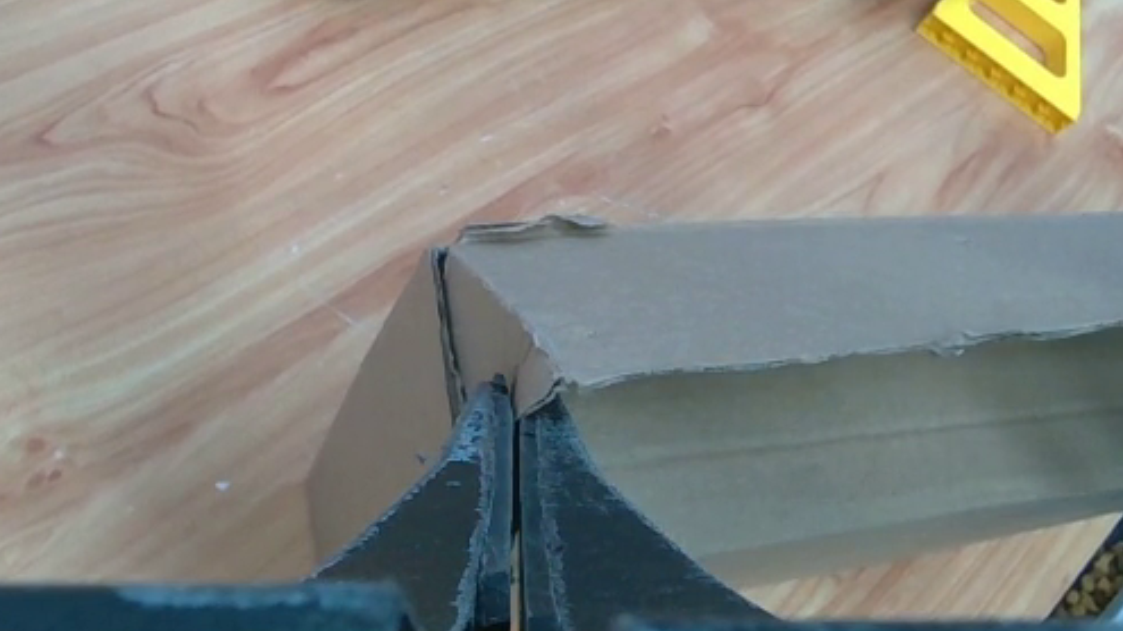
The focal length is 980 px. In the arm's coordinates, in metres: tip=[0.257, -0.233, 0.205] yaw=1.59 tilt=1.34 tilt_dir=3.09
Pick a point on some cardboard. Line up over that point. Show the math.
Cardboard: at (860, 391)
Going straight down, the gripper lands at: (518, 407)
Gap right in the image ≈ 0.076 m
Gap up in the image ≈ 0.018 m
Image right, in the arm's axes = (cos(yaw), sin(yaw)) = (cos(1.59), sin(1.59)) = (-0.019, 1.000)
Image up, in the arm's axes = (-sin(yaw), cos(yaw)) = (-1.000, -0.019)
Move = gap right × image right + gap up × image up = 0.076 × (-0.019, 1.000) + 0.018 × (-1.000, -0.019) = (-0.019, 0.076) m
Goal = tip + move = (0.257, -0.233) + (-0.019, 0.076) = (0.238, -0.157) m
Distance to move = √((-0.019)² + 0.076²) = 0.078 m
Lined up before moving (within 0.02 m)? 0.078 ≥ 0.02, so no
